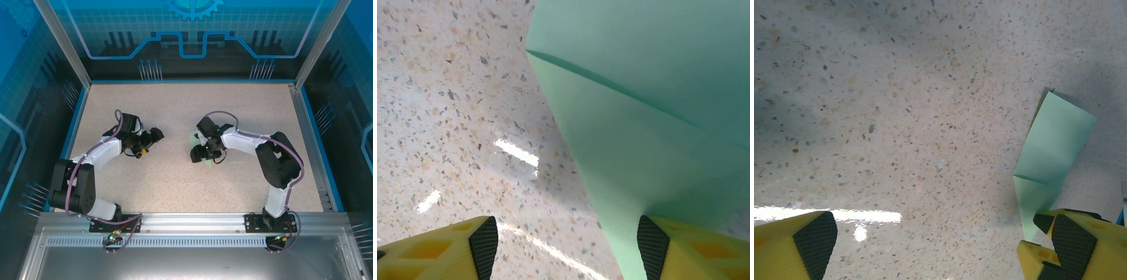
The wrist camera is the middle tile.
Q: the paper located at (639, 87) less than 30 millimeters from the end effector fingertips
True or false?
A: False
